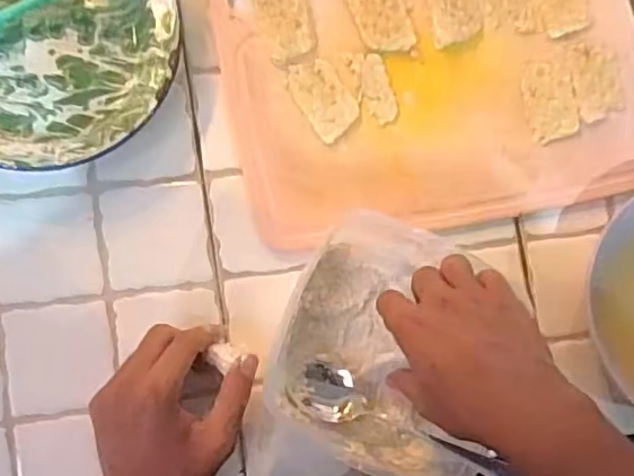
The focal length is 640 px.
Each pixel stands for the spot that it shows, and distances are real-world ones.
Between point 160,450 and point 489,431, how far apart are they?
0.199 meters

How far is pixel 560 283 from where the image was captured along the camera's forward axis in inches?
21.90

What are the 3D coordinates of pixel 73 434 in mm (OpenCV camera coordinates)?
(-178, 144, 433)

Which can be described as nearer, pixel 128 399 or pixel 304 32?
pixel 128 399

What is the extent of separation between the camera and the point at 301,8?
1.766 feet

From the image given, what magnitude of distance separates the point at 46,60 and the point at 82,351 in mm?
224

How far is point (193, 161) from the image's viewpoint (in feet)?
1.651

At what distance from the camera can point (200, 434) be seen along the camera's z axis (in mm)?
400

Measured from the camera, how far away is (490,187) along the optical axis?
55.1 cm

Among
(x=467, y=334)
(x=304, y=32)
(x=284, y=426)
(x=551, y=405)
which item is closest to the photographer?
(x=551, y=405)

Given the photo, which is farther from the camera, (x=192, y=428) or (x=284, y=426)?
(x=284, y=426)

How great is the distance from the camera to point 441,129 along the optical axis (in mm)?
553

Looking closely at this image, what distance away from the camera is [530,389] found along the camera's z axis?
1.201 feet

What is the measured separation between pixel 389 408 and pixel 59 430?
0.247 m

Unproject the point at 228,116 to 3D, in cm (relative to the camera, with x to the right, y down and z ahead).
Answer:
(-7.2, -9.2, 51.4)

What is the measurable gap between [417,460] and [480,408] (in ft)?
0.392

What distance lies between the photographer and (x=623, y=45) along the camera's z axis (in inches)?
23.71

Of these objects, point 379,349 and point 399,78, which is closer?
point 379,349

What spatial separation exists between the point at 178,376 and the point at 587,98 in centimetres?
40.5

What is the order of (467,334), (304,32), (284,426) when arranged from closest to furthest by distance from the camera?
(467,334) → (284,426) → (304,32)

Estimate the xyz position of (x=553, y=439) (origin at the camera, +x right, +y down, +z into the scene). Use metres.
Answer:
(0.123, 0.108, 0.348)

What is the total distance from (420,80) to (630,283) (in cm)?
22.5

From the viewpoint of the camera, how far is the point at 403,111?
548 mm
